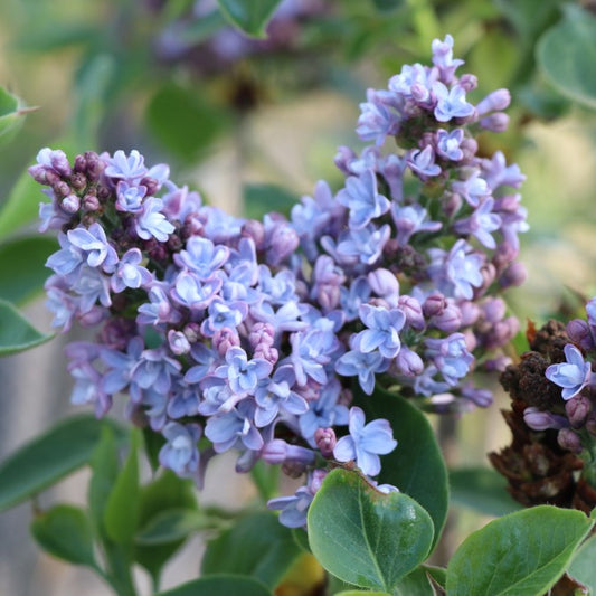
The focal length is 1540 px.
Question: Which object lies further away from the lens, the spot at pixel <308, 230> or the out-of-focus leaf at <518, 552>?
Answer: The spot at pixel <308, 230>

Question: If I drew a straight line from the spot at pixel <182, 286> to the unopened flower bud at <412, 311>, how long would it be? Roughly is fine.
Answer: About 6 centimetres

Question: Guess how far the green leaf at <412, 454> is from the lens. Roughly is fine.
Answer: About 41 centimetres

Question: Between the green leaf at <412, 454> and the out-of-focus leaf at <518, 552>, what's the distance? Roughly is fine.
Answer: About 5 centimetres

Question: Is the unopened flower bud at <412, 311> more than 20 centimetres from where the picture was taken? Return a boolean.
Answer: True

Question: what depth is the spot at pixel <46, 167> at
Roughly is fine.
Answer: About 38 centimetres

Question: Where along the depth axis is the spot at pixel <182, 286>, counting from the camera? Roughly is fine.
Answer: About 38 centimetres

